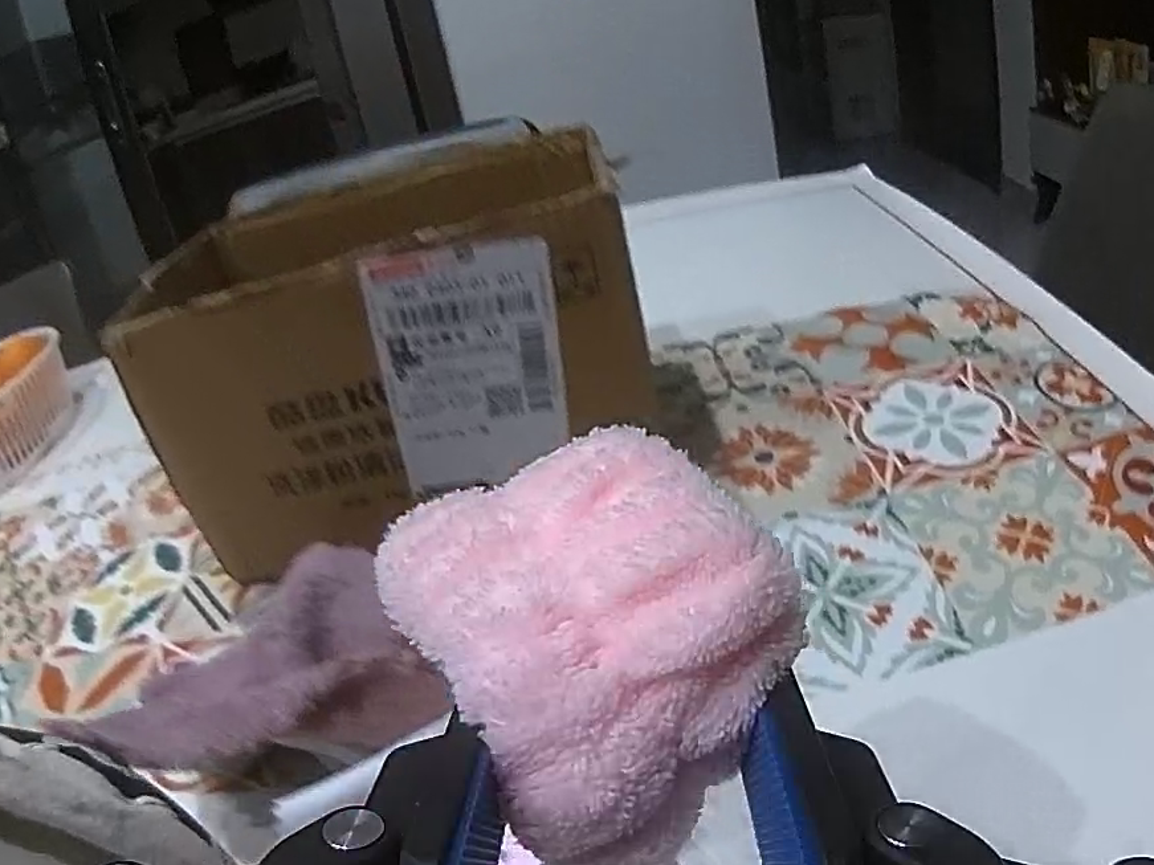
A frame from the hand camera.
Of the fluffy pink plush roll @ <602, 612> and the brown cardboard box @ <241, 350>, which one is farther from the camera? brown cardboard box
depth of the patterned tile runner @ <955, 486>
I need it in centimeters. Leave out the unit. 35.1
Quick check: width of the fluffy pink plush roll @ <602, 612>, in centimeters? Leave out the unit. 4.7
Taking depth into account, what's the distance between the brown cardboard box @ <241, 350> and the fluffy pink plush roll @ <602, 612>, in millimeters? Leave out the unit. 263
